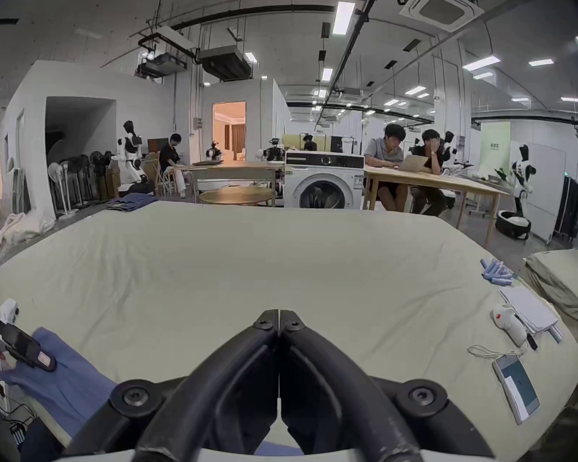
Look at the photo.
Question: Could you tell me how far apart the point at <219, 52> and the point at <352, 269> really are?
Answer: Measured in 3D, the distance from the point at <219, 52> to the point at <352, 269> is 5.84 m.

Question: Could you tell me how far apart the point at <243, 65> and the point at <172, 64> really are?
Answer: Measured in 3D, the distance from the point at <243, 65> to the point at <172, 64> is 2.02 m.

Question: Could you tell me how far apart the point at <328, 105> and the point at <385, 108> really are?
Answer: Measured in 3D, the distance from the point at <328, 105> to the point at <385, 108> is 2.69 m.

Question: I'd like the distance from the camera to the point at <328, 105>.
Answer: The camera sees the point at <328, 105> at a depth of 7.62 m.

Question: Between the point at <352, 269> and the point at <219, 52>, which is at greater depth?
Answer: Of the point at <352, 269> and the point at <219, 52>, the one farther from the camera is the point at <219, 52>.

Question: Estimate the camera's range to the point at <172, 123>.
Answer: The point at <172, 123> appears at a camera distance of 5.15 m.

